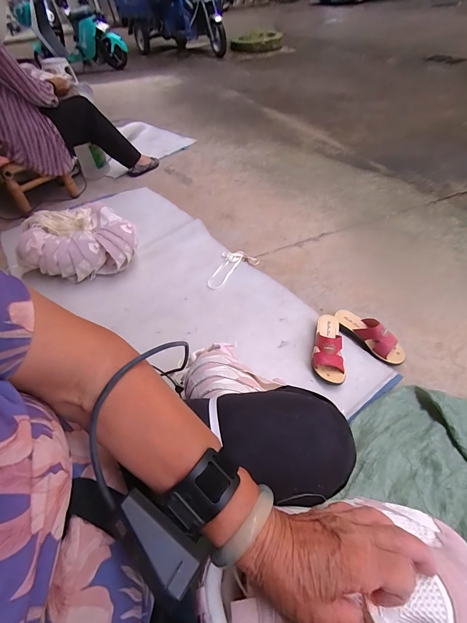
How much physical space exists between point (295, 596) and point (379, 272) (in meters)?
1.076

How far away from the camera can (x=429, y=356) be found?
879 millimetres

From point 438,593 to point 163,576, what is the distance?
0.212 meters

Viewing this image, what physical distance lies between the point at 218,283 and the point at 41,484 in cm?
95.8

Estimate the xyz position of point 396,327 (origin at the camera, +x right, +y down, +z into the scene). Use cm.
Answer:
(51.1, 4.9, 93.3)

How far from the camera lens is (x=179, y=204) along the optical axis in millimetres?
1568

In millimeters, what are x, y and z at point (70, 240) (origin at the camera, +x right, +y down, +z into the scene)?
(-579, -253, 1058)

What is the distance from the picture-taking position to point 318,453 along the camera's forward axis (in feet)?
0.945

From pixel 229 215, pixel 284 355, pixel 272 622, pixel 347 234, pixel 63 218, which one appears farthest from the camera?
pixel 229 215

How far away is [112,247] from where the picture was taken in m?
1.065

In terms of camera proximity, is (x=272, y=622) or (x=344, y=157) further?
(x=344, y=157)

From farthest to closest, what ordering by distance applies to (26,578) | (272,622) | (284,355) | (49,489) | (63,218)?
(63,218) > (284,355) > (272,622) > (49,489) > (26,578)

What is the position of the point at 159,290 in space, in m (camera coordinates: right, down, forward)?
(-0.273, -0.076, 1.094)

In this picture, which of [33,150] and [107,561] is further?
[33,150]

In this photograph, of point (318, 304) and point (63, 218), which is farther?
point (63, 218)

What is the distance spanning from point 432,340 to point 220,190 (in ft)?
4.017

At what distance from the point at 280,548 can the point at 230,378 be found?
0.973 feet

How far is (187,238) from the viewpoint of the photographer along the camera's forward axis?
133.0 cm

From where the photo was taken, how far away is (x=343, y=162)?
188.1 cm

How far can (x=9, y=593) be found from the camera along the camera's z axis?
149 millimetres

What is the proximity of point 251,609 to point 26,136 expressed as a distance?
1688 mm

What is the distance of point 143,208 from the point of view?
152.2 cm

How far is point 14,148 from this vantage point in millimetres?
1264
